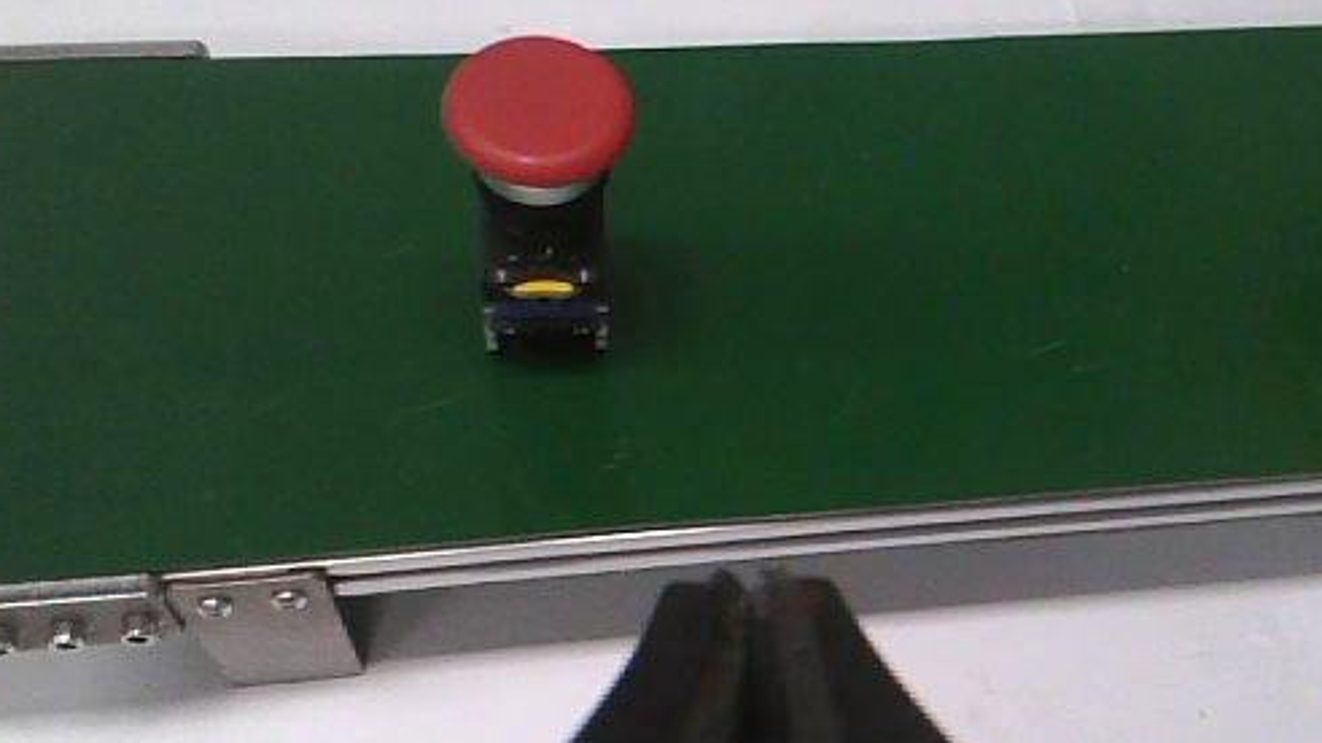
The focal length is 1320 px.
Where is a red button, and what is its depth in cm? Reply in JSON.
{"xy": [537, 109], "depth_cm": 26.7}
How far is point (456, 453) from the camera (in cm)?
30.6
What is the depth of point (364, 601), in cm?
35.3
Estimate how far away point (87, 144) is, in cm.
34.0
